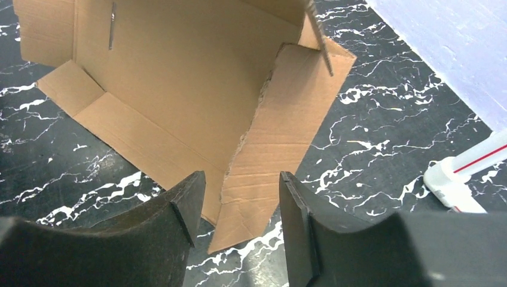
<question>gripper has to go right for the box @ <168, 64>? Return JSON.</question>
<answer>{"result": false}</answer>
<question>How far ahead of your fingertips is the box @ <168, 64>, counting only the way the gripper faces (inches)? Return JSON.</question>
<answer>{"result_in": 7.0}</answer>
